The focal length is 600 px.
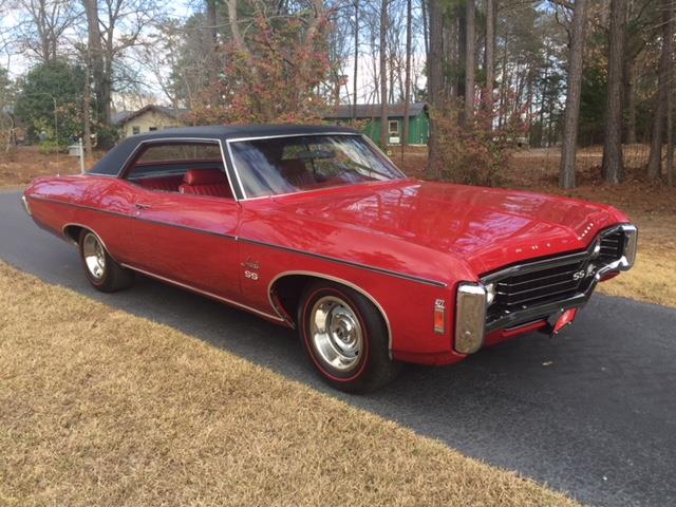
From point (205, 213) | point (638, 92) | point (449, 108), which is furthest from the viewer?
point (638, 92)

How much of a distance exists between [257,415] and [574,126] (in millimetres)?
11681

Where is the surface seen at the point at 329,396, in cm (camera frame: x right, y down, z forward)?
(-5, 82, 343)

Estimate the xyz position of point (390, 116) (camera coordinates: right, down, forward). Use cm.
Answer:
(420, -1098, 4825)

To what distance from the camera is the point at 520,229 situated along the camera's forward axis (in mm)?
3254

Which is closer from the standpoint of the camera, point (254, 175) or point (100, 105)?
point (254, 175)

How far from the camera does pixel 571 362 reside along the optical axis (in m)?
3.92

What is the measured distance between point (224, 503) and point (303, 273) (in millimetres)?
1350

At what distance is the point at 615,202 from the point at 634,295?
22.3 feet

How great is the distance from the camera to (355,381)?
342 centimetres

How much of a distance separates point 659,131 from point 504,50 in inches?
1033

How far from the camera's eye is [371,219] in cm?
346

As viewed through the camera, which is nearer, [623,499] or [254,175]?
[623,499]

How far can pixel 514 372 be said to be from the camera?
12.5ft

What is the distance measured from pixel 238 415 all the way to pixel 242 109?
29.5 feet

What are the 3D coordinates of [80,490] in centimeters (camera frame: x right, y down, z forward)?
(-110, 102, 258)

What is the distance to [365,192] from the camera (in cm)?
426

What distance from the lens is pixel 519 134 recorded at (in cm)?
1105

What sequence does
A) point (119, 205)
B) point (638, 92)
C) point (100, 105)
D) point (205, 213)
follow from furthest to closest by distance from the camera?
point (100, 105) → point (638, 92) → point (119, 205) → point (205, 213)

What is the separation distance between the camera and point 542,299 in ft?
10.6

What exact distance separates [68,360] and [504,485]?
2821mm

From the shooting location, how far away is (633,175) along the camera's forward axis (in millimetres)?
14312

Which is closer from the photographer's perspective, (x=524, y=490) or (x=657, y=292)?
(x=524, y=490)
